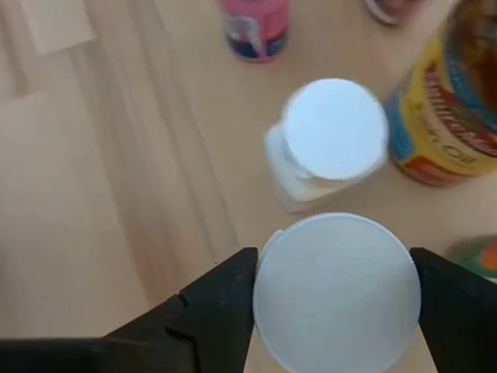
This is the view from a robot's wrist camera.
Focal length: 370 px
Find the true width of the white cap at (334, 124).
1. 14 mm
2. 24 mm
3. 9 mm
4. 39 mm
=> 4
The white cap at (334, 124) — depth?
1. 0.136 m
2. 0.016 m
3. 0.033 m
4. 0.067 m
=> 1
